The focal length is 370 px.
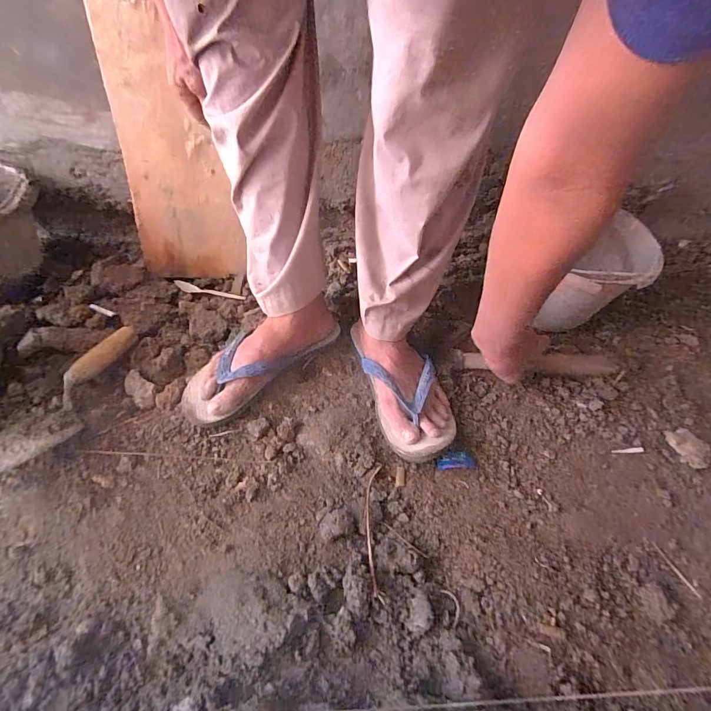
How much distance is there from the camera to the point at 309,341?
548 millimetres

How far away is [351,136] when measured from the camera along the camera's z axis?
65.8cm

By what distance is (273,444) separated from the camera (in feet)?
1.59

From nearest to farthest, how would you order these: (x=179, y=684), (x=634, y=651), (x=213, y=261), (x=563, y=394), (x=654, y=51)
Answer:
(x=654, y=51) < (x=179, y=684) < (x=634, y=651) < (x=563, y=394) < (x=213, y=261)

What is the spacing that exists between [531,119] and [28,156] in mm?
803

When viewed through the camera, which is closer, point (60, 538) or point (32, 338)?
point (60, 538)

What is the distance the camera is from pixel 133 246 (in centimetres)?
68.0

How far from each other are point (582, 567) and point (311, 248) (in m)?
0.49

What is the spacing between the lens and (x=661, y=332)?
65.5 cm

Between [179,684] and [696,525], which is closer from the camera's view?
[179,684]

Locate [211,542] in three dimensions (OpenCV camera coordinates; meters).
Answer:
(-0.159, 0.207, 0.412)

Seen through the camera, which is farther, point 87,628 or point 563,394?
point 563,394

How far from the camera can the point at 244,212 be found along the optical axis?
0.48 m

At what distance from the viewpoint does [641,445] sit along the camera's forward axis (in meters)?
0.50

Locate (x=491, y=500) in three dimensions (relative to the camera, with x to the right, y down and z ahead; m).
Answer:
(0.164, 0.176, 0.451)

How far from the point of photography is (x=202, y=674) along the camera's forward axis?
0.32 metres

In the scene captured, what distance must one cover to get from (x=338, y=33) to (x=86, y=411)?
659mm

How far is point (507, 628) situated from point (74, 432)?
1.813 ft

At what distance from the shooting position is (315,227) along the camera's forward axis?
1.664 ft

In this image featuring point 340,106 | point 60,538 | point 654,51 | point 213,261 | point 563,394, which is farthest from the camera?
point 213,261

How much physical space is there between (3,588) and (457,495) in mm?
490

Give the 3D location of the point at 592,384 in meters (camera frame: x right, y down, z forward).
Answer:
(0.369, 0.044, 0.580)

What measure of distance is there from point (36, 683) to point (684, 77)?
2.049 ft
